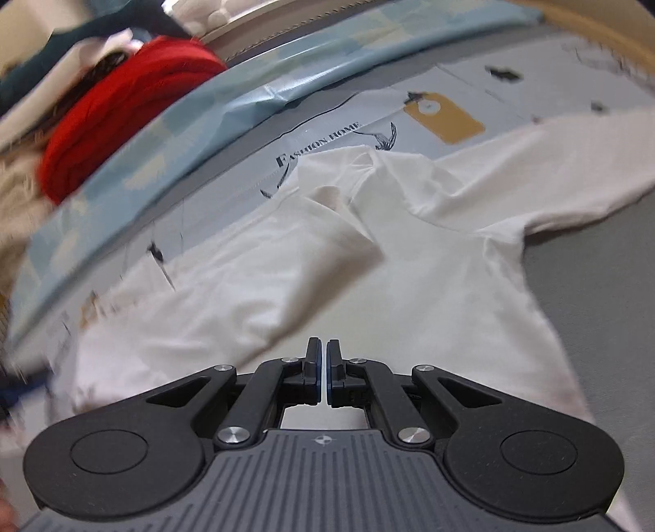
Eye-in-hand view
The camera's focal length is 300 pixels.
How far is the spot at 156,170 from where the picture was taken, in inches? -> The z-distance from the camera to the spot at 156,170 is 20.3 in.
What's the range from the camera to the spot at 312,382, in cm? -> The range from the camera to the spot at 312,382 is 9.3 cm.
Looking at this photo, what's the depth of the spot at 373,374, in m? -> Along the camera's viewing axis, the spot at 373,374 is 0.091 m out.
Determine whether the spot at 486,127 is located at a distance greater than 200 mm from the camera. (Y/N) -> Y
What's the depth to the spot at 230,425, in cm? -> The range from the camera to the spot at 230,425 is 6.0 cm.
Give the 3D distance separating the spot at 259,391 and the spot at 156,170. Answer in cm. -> In the real scene, the spot at 259,391 and the spot at 156,170 are separated by 59.0 cm, point to point.
